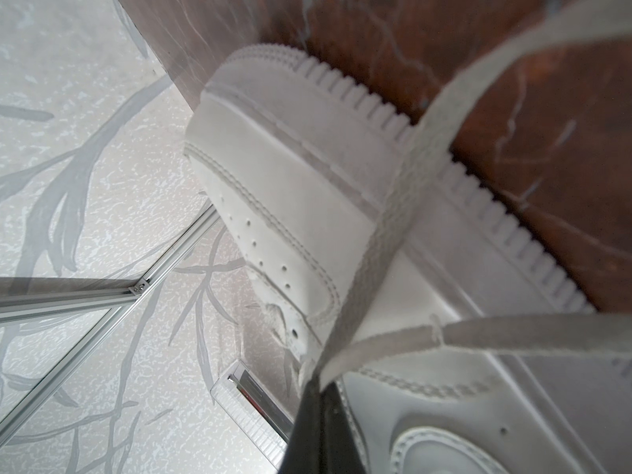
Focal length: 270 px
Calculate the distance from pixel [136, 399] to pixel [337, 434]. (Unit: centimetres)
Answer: approx. 86 centimetres
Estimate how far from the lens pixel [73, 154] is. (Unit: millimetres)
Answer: approx. 343 millimetres
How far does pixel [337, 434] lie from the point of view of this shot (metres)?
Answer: approx. 0.07 metres
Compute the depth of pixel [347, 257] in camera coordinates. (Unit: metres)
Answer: approx. 0.08 metres
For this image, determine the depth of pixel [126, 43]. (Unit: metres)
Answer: approx. 0.30 metres
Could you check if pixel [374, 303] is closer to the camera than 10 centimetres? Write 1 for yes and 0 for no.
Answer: 1
